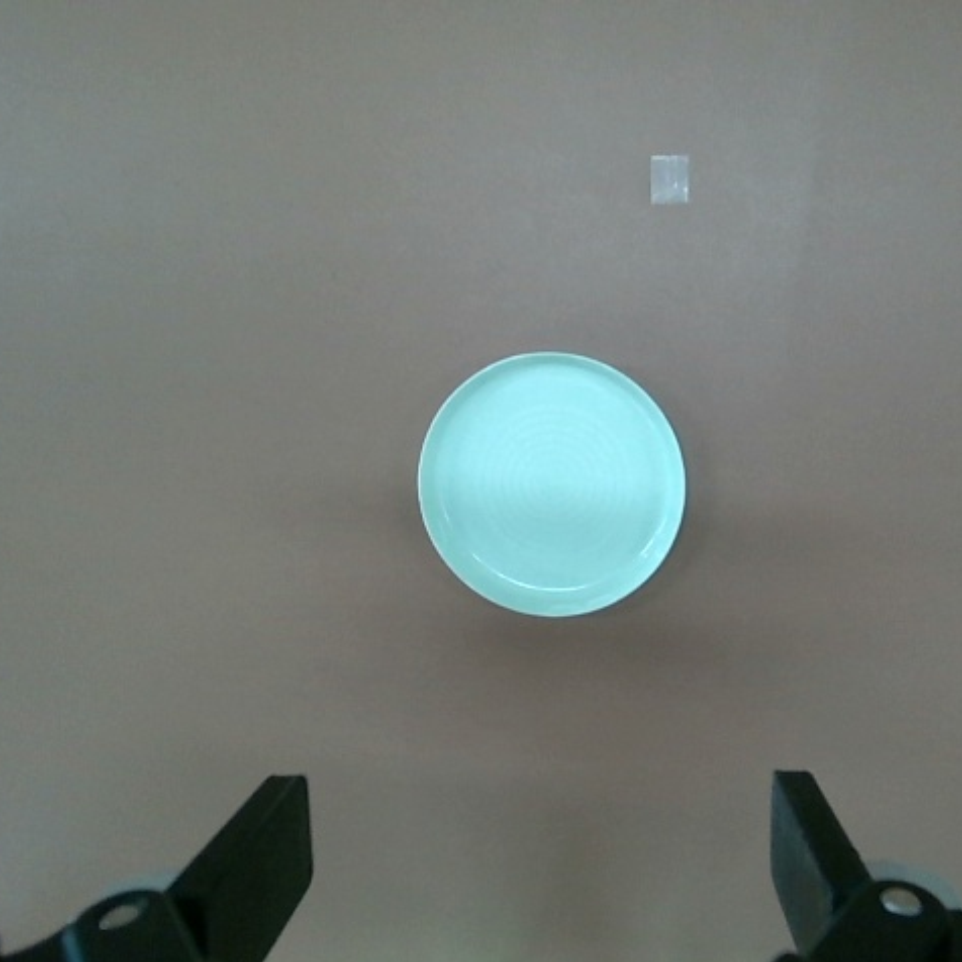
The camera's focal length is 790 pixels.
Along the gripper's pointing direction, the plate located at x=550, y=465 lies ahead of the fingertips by 39.1 centimetres.
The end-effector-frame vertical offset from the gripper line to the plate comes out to 4.8 centimetres up.
